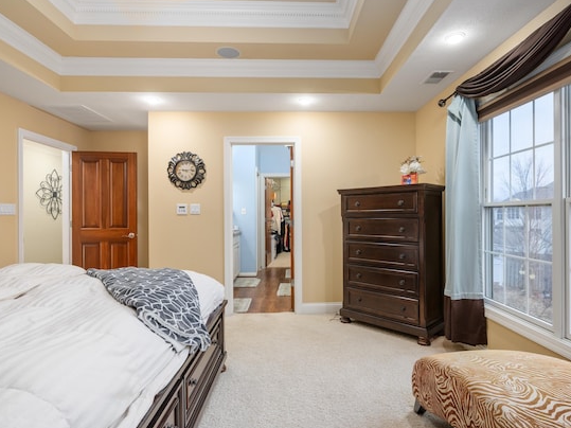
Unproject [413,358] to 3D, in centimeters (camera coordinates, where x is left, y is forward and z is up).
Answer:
(-104, 239, -117)

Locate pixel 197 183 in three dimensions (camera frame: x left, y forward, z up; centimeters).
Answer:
(101, 353, 35)

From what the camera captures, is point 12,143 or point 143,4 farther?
point 12,143

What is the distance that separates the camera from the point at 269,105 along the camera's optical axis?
3.31 metres

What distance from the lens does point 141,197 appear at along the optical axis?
437 centimetres

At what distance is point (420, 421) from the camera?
1.69m

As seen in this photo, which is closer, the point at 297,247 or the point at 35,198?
the point at 297,247

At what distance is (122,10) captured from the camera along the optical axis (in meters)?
2.57

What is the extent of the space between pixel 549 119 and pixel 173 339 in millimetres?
2483

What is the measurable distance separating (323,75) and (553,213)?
7.24ft

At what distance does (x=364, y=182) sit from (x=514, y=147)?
5.14 feet

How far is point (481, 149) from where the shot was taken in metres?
2.43

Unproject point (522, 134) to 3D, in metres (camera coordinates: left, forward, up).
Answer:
(-1.69, 2.06, 0.57)

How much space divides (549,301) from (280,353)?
1957 mm

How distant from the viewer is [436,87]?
2.83 m

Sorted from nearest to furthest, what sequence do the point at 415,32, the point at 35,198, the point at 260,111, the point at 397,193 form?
the point at 415,32, the point at 397,193, the point at 260,111, the point at 35,198

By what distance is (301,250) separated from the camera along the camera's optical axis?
3.53 meters

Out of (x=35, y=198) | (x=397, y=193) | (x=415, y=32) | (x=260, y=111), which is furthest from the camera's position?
(x=35, y=198)

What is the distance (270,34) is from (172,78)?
1050 mm

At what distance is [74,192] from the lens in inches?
159

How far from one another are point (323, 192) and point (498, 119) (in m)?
1.81

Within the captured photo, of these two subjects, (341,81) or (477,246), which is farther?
(341,81)

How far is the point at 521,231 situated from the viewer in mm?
2087
